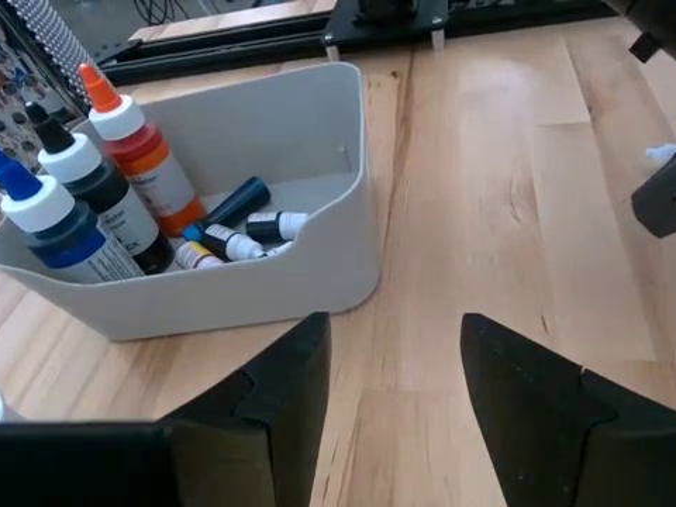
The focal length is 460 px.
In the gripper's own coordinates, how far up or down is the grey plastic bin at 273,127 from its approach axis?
Up: 3.4cm
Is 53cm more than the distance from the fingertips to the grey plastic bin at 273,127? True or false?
True
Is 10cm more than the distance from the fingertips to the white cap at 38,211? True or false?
False
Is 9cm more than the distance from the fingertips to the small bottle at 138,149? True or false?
False
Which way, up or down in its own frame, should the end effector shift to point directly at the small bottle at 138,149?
Up
